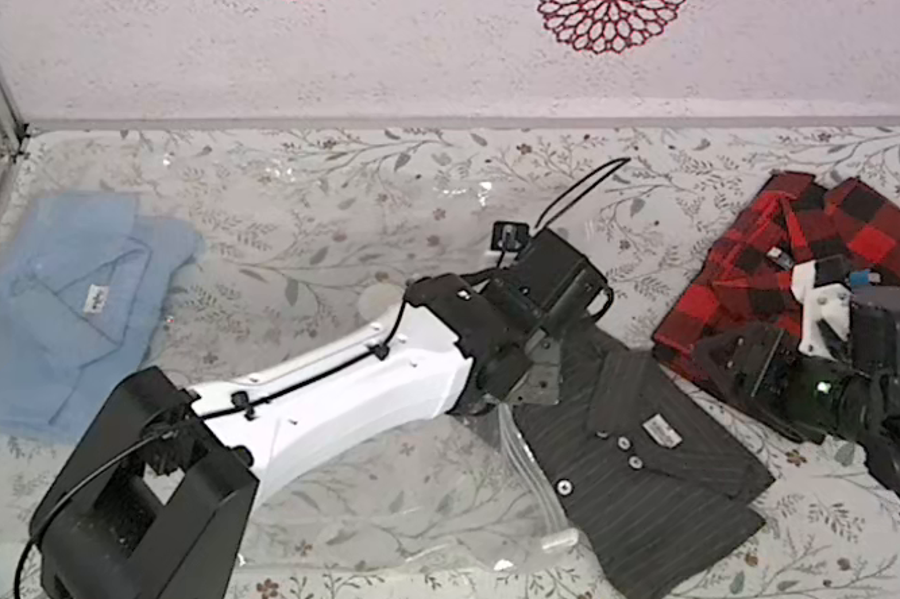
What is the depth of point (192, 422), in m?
0.512
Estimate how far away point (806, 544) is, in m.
0.907
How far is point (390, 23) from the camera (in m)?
1.175
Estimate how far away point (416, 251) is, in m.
1.121
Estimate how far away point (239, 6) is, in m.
1.151
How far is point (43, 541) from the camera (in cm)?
51.9
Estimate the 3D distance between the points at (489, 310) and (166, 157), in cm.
66.9
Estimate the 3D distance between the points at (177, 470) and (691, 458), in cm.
55.7
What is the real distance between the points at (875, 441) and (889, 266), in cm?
44.2
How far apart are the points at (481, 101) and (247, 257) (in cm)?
35.8
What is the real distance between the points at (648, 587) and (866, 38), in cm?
70.8
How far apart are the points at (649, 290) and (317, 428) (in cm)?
62.0
